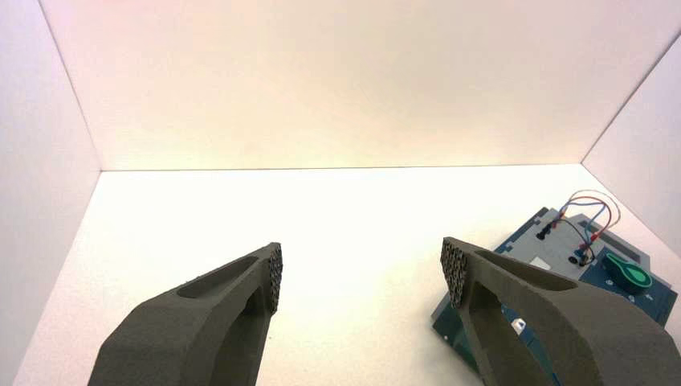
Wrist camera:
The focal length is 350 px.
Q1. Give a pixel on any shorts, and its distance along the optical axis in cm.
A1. I can't find the shorts in this picture.

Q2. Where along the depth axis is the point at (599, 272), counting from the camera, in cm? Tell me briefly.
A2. Relative to the camera, the point at (599, 272) sits at a depth of 53.2 cm.

